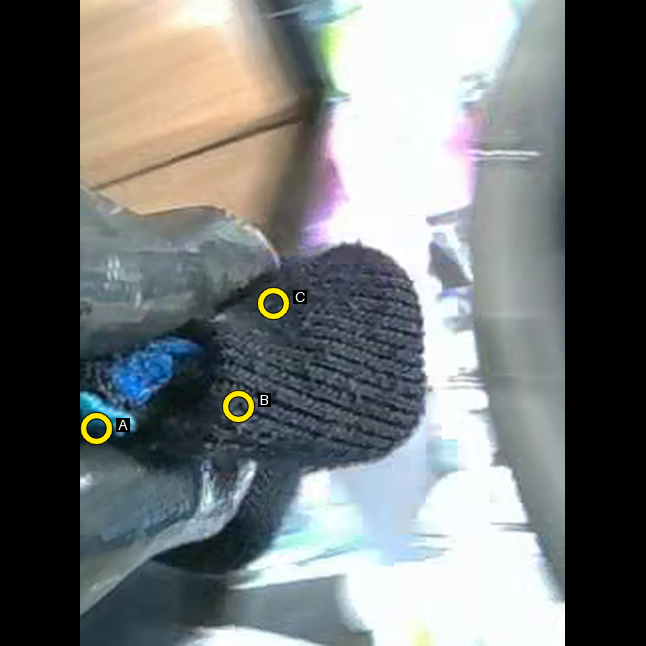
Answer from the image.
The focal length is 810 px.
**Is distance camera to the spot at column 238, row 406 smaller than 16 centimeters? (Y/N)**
Y

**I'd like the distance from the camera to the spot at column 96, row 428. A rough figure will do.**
Somewhere near 7 centimeters.

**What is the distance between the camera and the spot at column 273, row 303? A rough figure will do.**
The camera is 8 centimeters from the spot at column 273, row 303.

